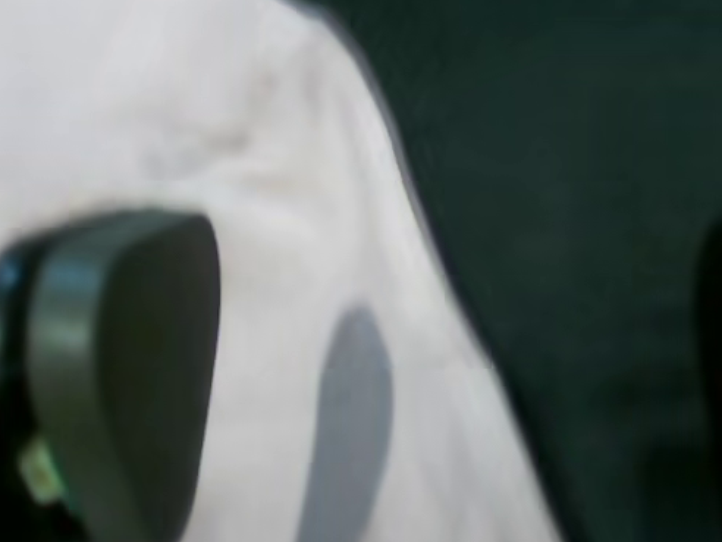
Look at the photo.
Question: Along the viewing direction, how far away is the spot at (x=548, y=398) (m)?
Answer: 0.162 meters, roughly.

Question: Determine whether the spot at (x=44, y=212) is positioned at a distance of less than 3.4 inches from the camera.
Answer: No.

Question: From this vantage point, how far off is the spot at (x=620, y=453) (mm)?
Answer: It's about 156 millimeters away.

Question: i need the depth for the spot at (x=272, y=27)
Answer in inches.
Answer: About 7.3 inches from the camera.

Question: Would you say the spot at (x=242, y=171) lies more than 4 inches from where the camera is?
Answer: Yes.

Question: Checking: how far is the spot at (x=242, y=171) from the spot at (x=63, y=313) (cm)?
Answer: Best guess: 11.4 centimeters.

